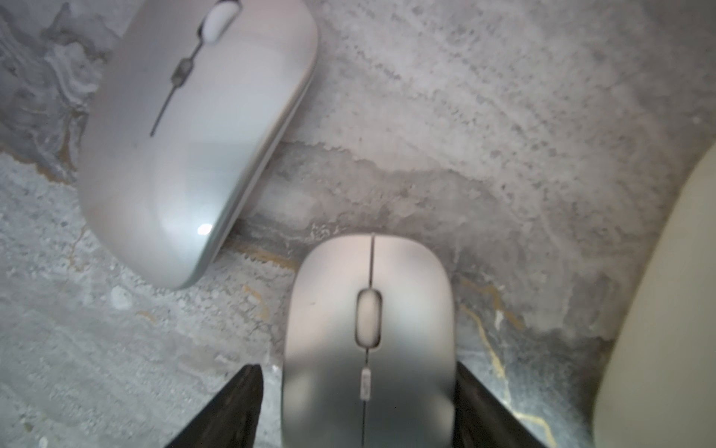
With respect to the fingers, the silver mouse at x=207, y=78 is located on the left.
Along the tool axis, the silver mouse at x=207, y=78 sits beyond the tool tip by 2.2 cm.
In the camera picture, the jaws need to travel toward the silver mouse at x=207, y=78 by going up.
